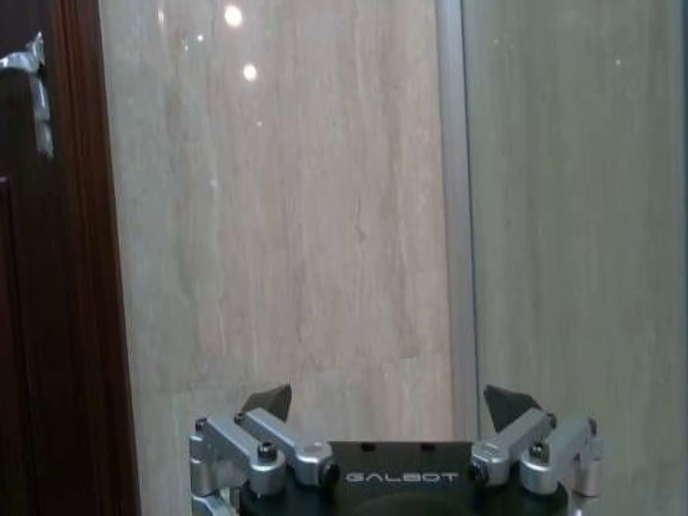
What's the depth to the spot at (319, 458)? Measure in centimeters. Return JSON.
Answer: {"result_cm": 13.4}
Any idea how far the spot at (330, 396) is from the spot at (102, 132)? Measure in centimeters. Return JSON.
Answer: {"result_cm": 43.3}
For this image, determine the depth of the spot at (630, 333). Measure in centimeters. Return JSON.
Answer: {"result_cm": 35.5}
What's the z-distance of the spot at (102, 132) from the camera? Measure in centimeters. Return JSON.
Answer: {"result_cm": 57.8}
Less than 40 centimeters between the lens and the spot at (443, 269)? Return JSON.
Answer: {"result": false}
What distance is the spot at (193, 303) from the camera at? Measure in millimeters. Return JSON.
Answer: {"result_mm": 614}
